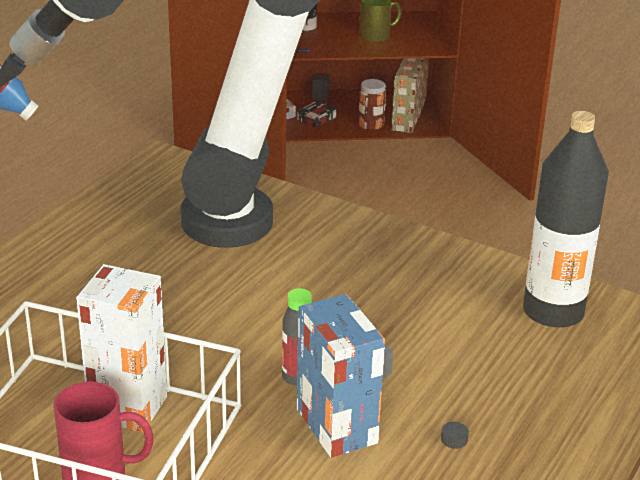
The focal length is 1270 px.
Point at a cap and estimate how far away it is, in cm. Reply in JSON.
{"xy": [454, 435], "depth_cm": 156.4}
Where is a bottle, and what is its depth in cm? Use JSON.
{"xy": [566, 227], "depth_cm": 169.0}
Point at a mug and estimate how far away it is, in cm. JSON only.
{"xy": [96, 435], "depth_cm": 143.3}
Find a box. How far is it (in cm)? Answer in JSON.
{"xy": [339, 374], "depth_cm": 147.8}
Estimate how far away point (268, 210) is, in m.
1.957
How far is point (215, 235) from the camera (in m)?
1.914
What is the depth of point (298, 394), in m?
1.601
